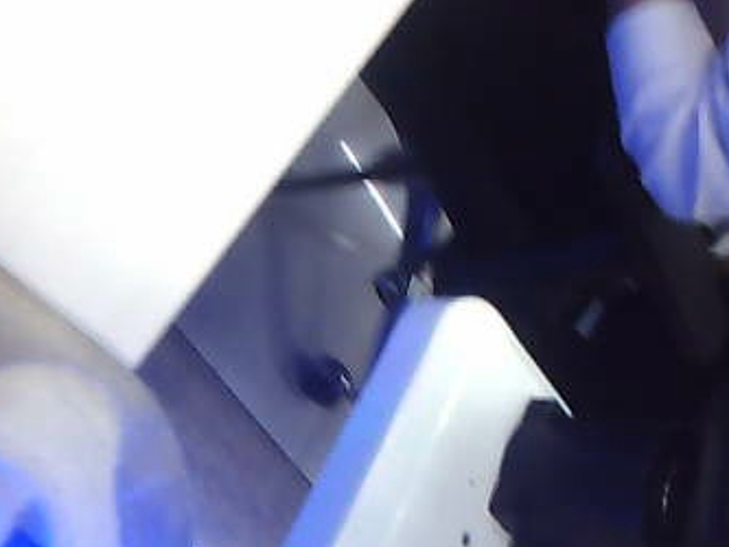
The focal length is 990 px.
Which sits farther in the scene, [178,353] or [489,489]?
[178,353]

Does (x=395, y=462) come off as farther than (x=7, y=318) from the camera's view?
Yes

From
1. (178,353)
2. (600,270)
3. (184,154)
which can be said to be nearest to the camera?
(184,154)

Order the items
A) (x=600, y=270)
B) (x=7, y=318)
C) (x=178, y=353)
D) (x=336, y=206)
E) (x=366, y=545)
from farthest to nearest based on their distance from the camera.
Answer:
(x=336, y=206) → (x=178, y=353) → (x=600, y=270) → (x=366, y=545) → (x=7, y=318)

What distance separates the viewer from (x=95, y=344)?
26.4 cm

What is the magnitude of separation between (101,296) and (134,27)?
0.078 m

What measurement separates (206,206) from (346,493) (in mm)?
123

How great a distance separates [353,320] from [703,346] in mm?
646

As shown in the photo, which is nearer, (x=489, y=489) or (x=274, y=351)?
(x=489, y=489)

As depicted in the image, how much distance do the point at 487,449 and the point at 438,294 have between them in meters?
0.678

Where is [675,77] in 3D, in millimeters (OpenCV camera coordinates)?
(222, -142, 730)

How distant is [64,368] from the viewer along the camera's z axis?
0.255m

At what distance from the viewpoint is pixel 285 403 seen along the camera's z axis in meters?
1.372

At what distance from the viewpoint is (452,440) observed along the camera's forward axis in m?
0.390

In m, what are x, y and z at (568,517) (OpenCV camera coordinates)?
(0.074, 0.089, 0.384)

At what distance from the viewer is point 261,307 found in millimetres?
1346

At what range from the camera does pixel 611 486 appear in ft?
1.229

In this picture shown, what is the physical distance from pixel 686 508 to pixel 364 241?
1180 millimetres

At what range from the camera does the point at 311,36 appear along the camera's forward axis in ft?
1.087

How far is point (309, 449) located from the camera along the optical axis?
140.4 cm

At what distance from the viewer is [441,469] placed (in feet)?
1.256

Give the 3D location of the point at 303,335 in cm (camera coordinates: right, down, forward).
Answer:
(-8.7, 8.8, 140.5)

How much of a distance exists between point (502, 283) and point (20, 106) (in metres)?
0.802
